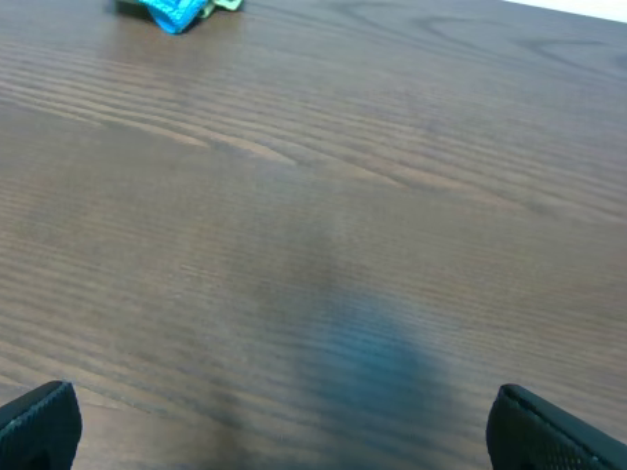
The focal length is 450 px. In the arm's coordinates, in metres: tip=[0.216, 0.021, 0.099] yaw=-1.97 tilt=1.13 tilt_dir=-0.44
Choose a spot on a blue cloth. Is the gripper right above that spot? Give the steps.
Blue cloth: at (171, 19)
Where the gripper would land: below the picture
Offset right in the picture ≈ -0.085 m
Offset up in the picture ≈ 0.349 m
Picture right, in the arm's axes = (cos(yaw), sin(yaw)) = (cos(-1.97), sin(-1.97)) = (-0.389, -0.921)
Picture up, in the arm's axes = (-sin(yaw), cos(yaw)) = (0.921, -0.389)
Move = offset right · picture right + offset up · picture up = -0.085 · (-0.389, -0.921) + 0.349 · (0.921, -0.389) = (0.354, -0.057) m
Target = tip + move = (0.216, 0.021) + (0.354, -0.057) = (0.570, -0.036) m
Distance to move = √(0.354² + (-0.057)²) = 0.359 m
Lined up (within 0.02 m)? 0.359 ≥ 0.02, so no
